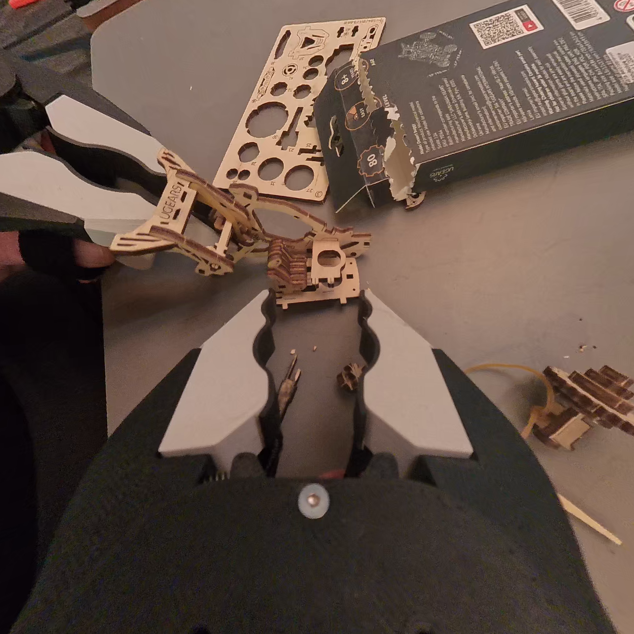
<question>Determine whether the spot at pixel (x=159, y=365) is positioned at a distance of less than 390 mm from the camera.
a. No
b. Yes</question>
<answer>b. Yes</answer>
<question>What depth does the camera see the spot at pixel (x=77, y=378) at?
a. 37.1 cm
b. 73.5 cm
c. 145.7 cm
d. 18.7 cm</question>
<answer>d. 18.7 cm</answer>
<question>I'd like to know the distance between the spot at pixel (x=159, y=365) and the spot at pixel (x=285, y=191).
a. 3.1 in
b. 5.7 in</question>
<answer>b. 5.7 in</answer>
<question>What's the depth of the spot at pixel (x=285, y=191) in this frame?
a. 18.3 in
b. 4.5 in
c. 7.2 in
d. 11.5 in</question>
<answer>c. 7.2 in</answer>
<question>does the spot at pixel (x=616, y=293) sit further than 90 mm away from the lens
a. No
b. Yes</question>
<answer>b. Yes</answer>
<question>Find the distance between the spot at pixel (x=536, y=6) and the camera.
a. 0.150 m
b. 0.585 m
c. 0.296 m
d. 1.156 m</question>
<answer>a. 0.150 m</answer>
